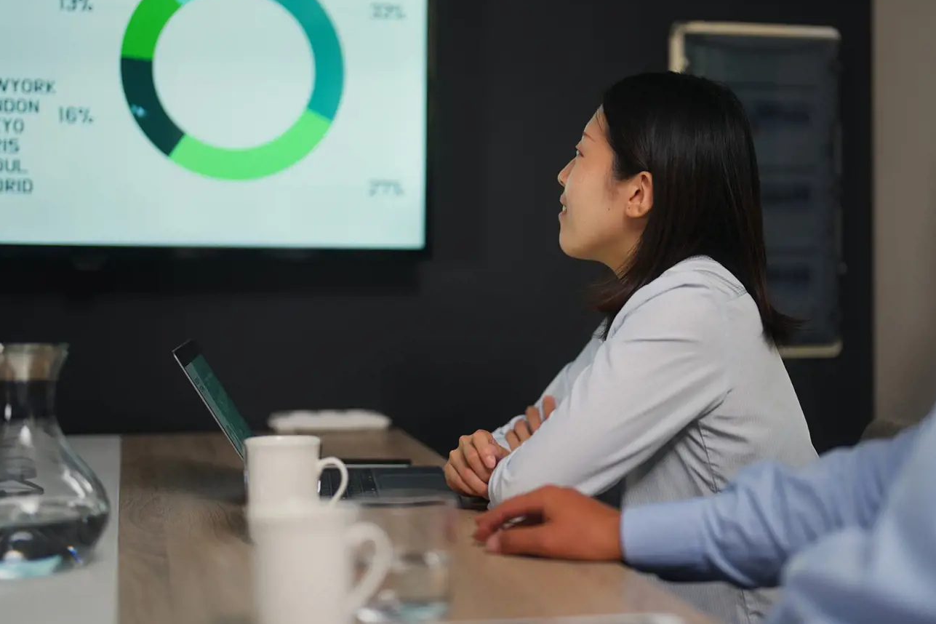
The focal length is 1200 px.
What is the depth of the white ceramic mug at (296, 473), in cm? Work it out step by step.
Edge pixels: (245, 472), (348, 472)
Physical span ~ 11.6 cm
Span in pixels = 348 - 245 = 103 px
Depth = focal length * physical span / span in pixels = 1200 * 11.6 / 103 = 135.1 cm
